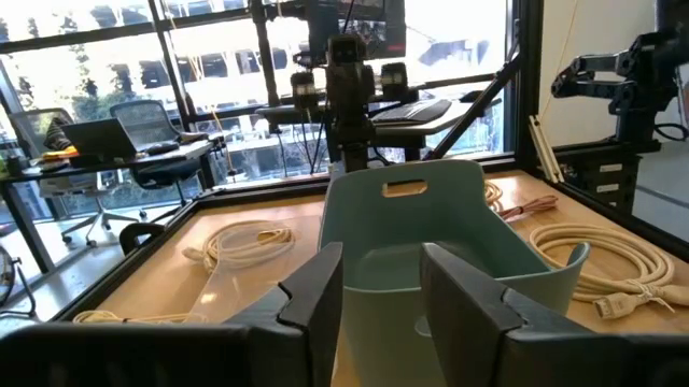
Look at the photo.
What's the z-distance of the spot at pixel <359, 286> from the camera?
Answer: Roughly 1.4 feet
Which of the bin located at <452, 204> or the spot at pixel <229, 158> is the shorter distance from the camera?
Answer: The bin located at <452, 204>
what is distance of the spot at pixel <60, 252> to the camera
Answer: Roughly 9.2 feet
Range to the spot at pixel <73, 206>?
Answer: Roughly 10.4 feet
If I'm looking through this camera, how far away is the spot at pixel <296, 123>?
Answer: Roughly 4.6 feet
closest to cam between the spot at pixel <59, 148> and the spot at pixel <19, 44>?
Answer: The spot at pixel <59, 148>
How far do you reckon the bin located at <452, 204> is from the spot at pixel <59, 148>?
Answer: Roughly 8.8 feet
